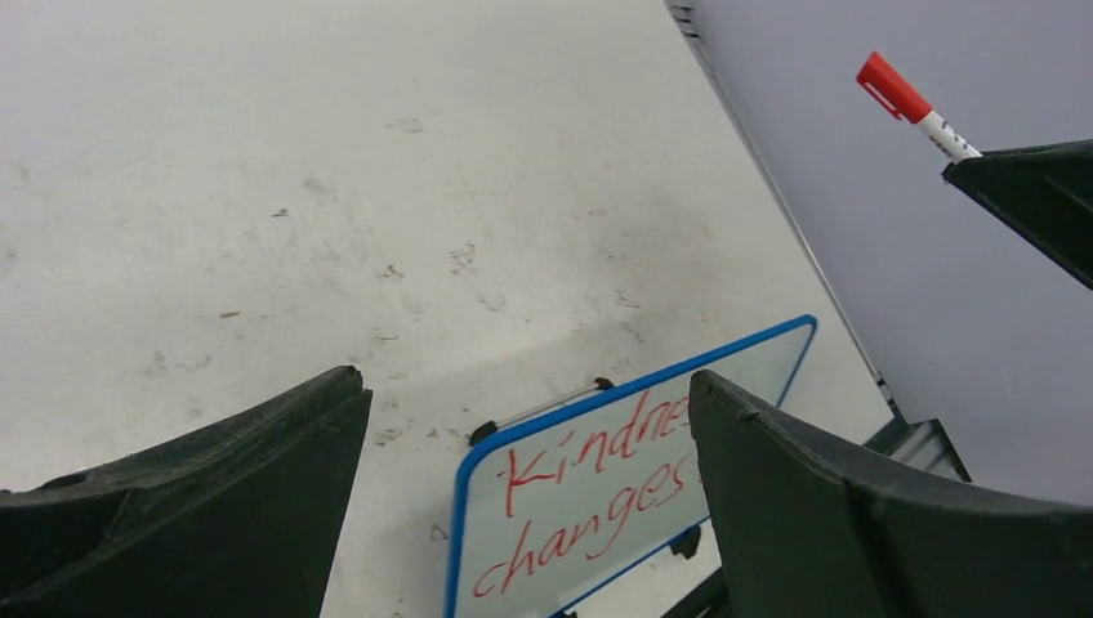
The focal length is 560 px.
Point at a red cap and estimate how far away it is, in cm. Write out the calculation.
Pixel: (882, 83)
Opposite edges: (865, 65), (919, 118)
Size in the image = √((919 − 865)² + (118 − 65)²) = 76 px
Real size ≈ 3.9 cm
Distance = focal length × real size ÷ size in the image = 560 × 3.9 ÷ 76 = 28.7 cm
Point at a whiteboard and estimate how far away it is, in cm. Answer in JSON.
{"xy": [579, 486], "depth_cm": 32.0}
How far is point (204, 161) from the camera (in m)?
0.418
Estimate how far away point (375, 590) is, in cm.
36.9
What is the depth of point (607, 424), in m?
0.300
